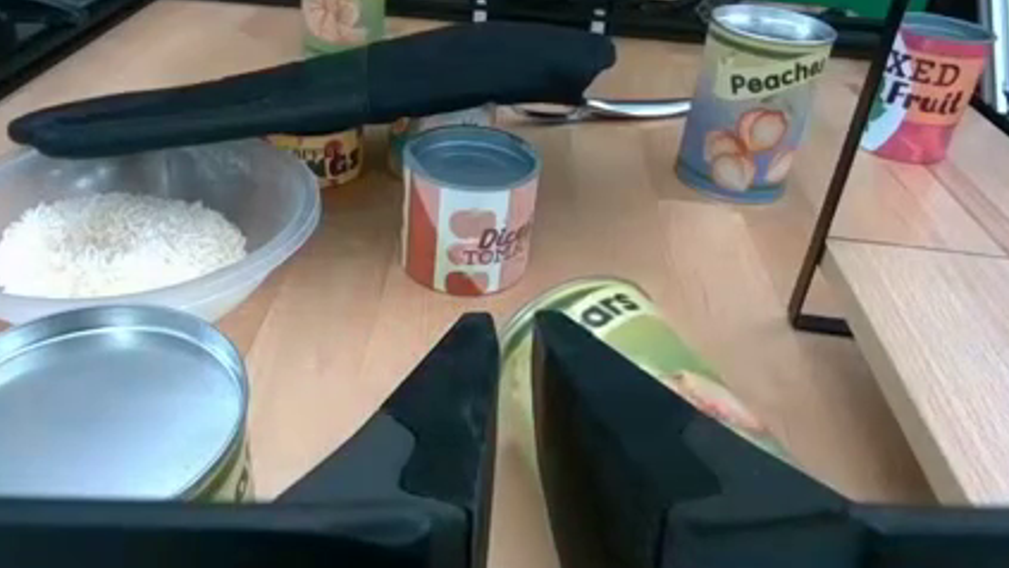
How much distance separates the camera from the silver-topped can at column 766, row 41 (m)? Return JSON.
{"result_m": 0.404}

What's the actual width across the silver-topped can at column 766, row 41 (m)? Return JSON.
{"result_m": 0.060}

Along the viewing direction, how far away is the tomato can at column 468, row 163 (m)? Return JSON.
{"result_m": 0.348}

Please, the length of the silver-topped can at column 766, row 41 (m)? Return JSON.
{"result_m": 0.112}

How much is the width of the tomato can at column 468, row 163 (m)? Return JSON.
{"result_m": 0.058}

